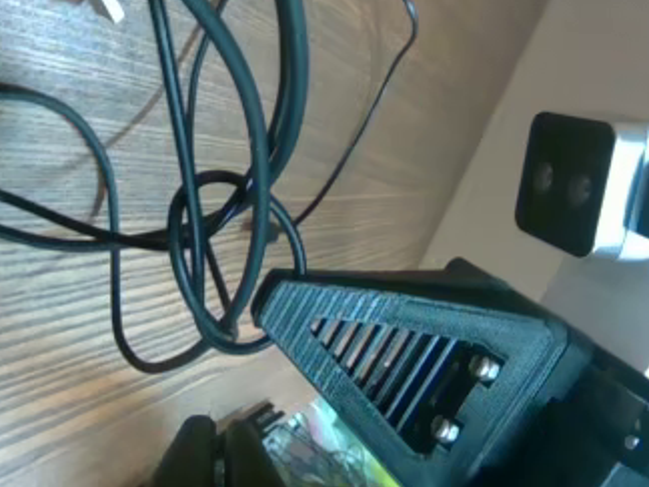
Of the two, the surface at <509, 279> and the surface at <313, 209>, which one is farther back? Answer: the surface at <509, 279>
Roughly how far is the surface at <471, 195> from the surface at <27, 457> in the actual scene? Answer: 72.0 cm
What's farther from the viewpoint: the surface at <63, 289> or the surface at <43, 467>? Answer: the surface at <43, 467>
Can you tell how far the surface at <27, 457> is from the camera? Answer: 30.8 cm
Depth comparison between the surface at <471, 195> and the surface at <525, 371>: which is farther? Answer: the surface at <471, 195>
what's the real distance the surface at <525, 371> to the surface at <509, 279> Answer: 74.2 cm
